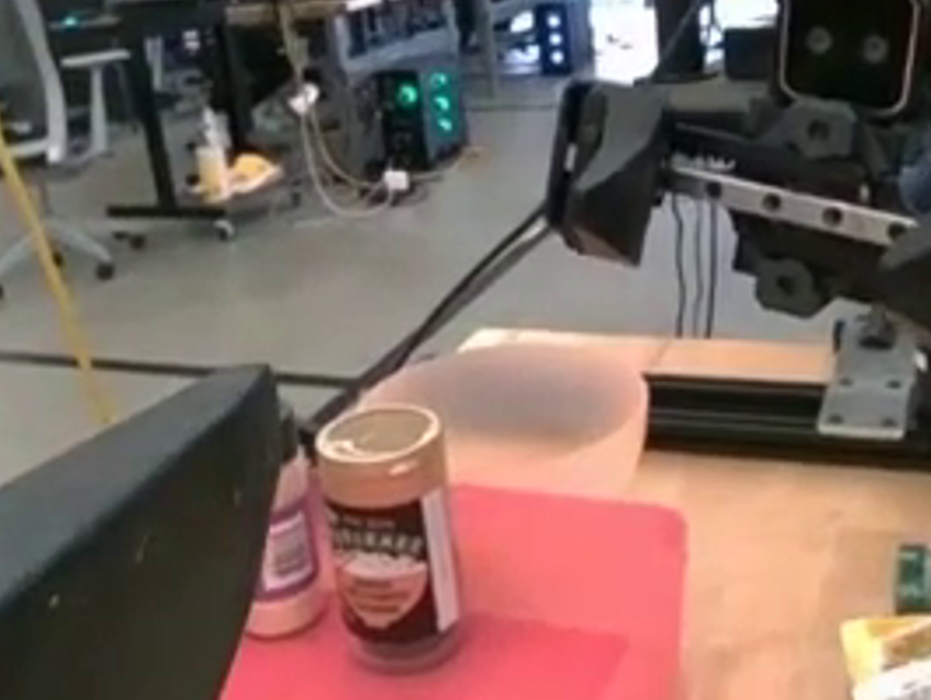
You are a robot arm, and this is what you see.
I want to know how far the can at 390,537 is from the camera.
The can at 390,537 sits about 50.9 cm away.

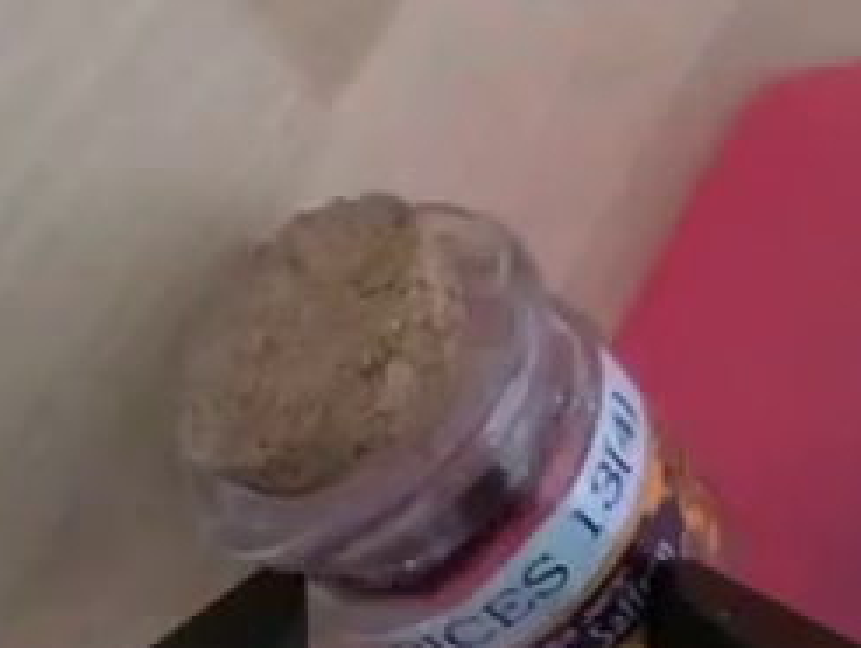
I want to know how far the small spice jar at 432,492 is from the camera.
The small spice jar at 432,492 sits about 9.4 cm away.

